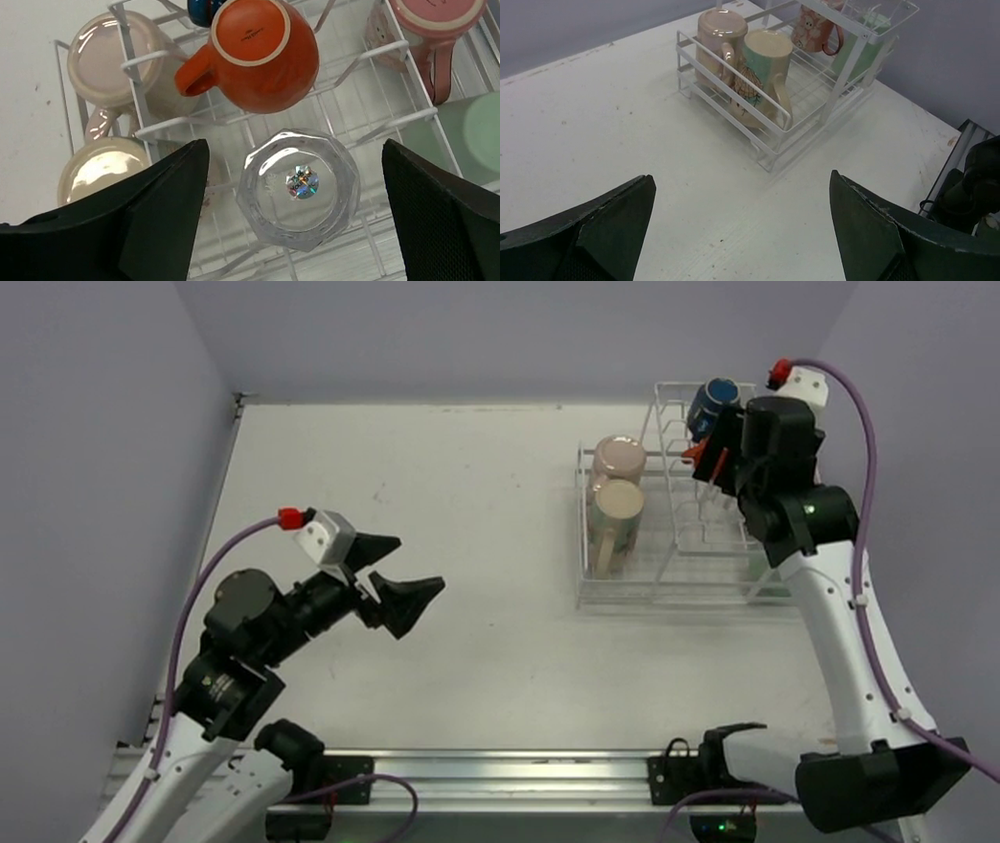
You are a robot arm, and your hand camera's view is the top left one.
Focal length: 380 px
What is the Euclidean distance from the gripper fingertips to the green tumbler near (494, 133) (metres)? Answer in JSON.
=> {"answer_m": 0.183}
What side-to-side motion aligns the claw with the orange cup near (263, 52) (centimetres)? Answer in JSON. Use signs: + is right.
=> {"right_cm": -1.4}
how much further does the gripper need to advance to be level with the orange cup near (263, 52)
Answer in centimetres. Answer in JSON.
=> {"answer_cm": 4.4}
